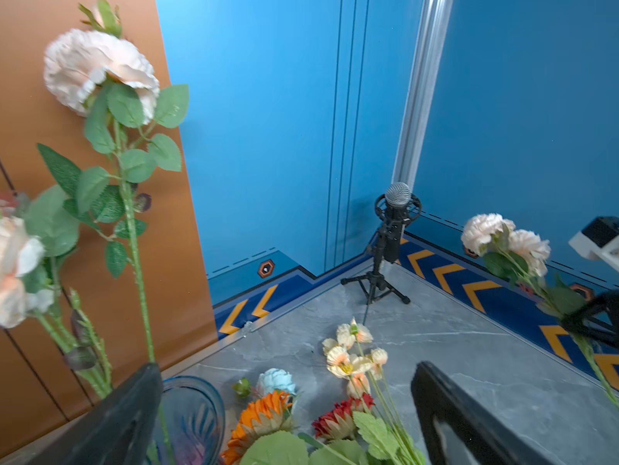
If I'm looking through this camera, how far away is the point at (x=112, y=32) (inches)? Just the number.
9.9

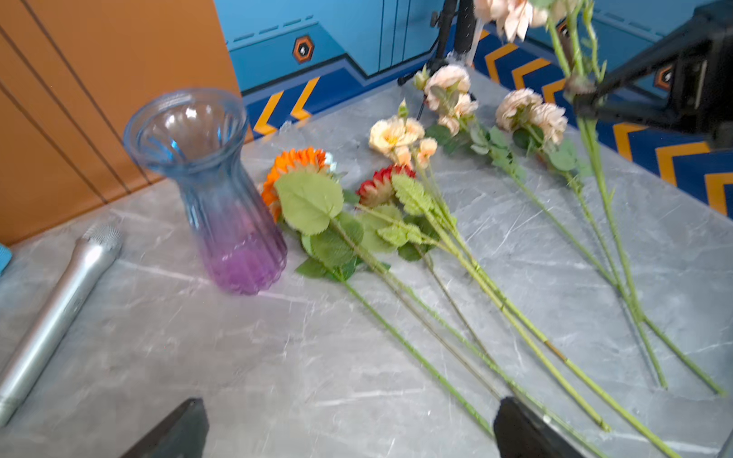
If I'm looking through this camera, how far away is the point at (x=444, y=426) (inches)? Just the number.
12.7

